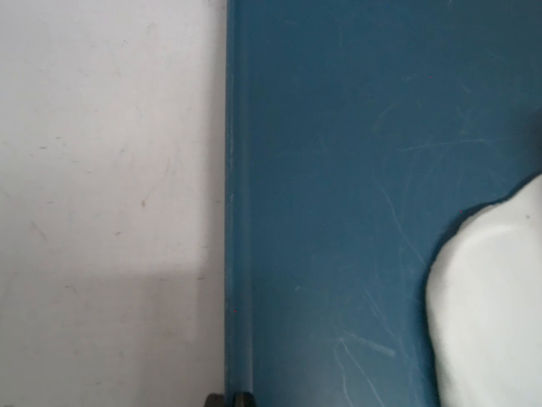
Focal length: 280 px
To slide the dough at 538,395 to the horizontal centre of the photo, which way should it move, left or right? Left.
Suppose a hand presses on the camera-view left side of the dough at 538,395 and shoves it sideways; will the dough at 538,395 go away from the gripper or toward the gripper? Away from the gripper.
